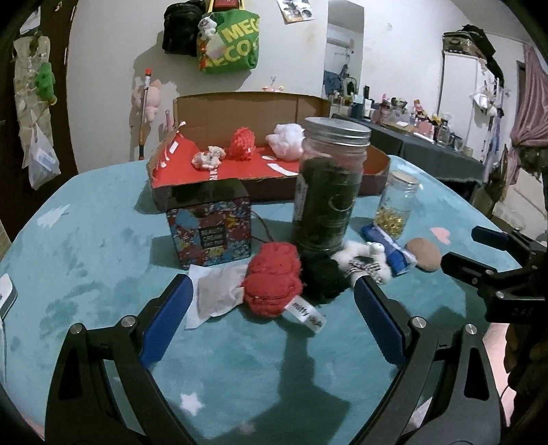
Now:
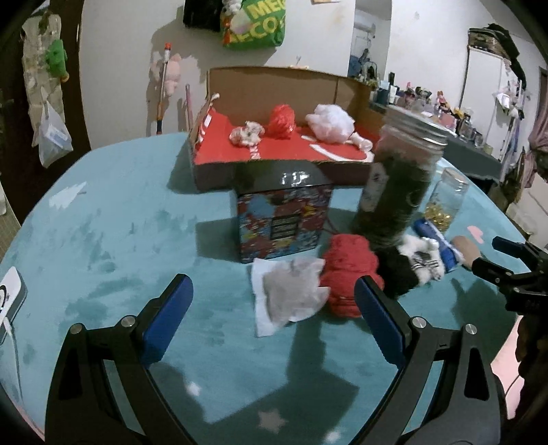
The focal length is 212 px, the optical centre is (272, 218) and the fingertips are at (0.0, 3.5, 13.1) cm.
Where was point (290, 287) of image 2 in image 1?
[212, 287]
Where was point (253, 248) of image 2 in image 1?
[189, 256]
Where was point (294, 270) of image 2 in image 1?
[221, 274]
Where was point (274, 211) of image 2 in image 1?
[199, 223]
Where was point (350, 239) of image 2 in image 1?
[275, 245]
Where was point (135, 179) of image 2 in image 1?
[109, 202]
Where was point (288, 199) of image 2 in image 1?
[209, 212]
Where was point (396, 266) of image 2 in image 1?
[321, 269]
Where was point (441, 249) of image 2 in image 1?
[389, 252]
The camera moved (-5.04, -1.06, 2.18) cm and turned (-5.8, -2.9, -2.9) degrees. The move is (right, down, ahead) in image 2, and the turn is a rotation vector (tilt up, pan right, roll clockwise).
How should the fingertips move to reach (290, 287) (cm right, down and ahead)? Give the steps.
Match in image 1: (212, 287)
Lens distortion: small
Without the rotation = (212, 287) rotated by (5.8, 2.9, 2.9) degrees = (222, 261)
Shift in x = 222 - 290 = -68 px
Pixels from centre = 222 - 272 = -50 px
Depth = (focal length · move right - pixels from centre · move ahead) / shift = (212 · (-5.04) - (-50) · 2.18) / (-68) = (-1068.48 - (-109)) / (-68) = -959.48 / (-68) = 14.1 cm
Right of the camera ≈ 1.3 cm
Down from the camera ≈ 4.8 cm
Offset = (right, down, depth) - fingertips = (1.3, 4.8, 14.1) - (0.0, 3.5, 13.1) = (1.3, 1.3, 1.0) cm
Is that point where the fingertips would close? maybe
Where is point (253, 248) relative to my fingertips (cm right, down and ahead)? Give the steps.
Match in image 1: (189, 256)
Lens distortion: too large to triangulate
Depth by eye ≈ 15.8 cm
Right of the camera = (x - centre x) · depth / focal length = (253 - 272) · 15.8 / 212 = -1.4 cm
Down from the camera = (y - centre y) · depth / focal length = (248 - 218) · 15.8 / 212 = 2.2 cm
Offset = (right, down, depth) - fingertips = (-1.4, 2.2, 15.8) - (0.0, 3.5, 13.1) = (-1.4, -1.3, 2.7) cm
Is that point where the fingertips would close? no
